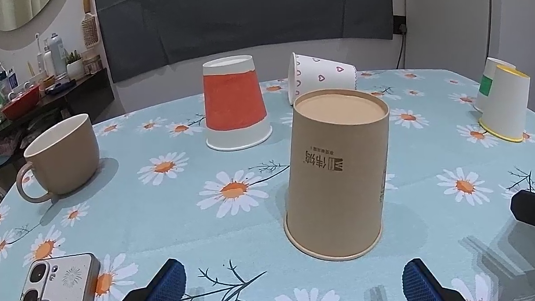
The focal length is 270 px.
Should I advise someone starting from the beige mug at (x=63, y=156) to search to the left in the image for the brown paper cup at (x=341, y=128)?
A: no
B: yes

A

If the beige mug and the brown paper cup were towed in a line straight toward the camera, would the beige mug be in front?
A: no
B: yes

A

Which direction, left or right, should a viewer glance to move from the beige mug over to the brown paper cup in this picture?
A: left
B: right

B

Consider two claims. First: the beige mug is farther from the lens than the brown paper cup. Second: the brown paper cup is farther from the lens than the beige mug. Which one is correct, the second claim or the first claim?
A: the second claim
B: the first claim

B

